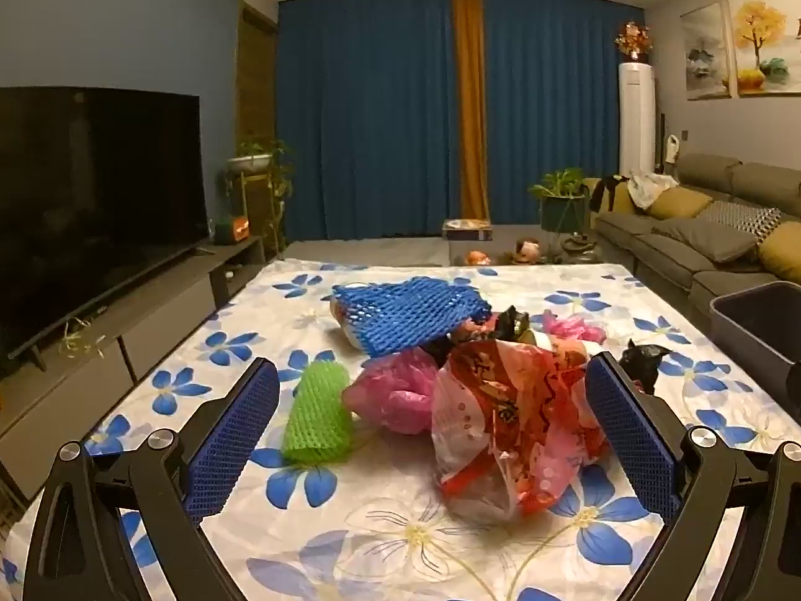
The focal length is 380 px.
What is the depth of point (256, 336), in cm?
50.2
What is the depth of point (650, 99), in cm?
281.9
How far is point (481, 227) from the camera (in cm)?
195.3
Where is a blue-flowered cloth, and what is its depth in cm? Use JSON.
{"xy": [369, 565], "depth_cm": 19.0}
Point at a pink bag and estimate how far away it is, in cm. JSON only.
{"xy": [390, 393], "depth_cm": 28.9}
